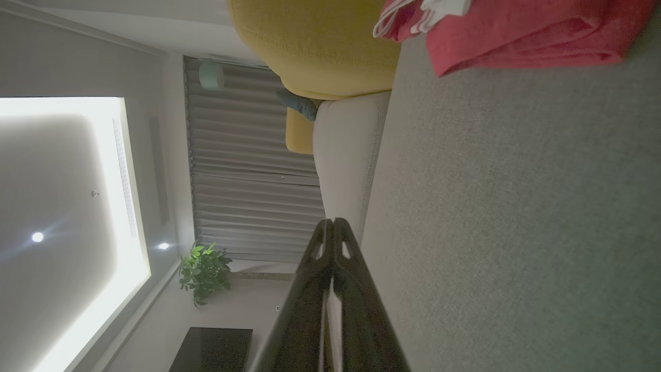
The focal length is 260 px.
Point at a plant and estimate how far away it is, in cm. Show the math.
Location: (204, 269)
Opposite edges: (180, 286), (225, 257)
Size in pixels = sqrt((225 - 180)^2 + (286 - 257)^2) = 54 px
Actual size: about 70.6 cm
Distance from the camera = focal length * actual size / size in pixels = 260 * 70.6 / 54 = 339.9 cm
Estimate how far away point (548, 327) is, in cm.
12.1
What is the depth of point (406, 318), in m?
0.25
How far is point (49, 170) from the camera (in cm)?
196.4
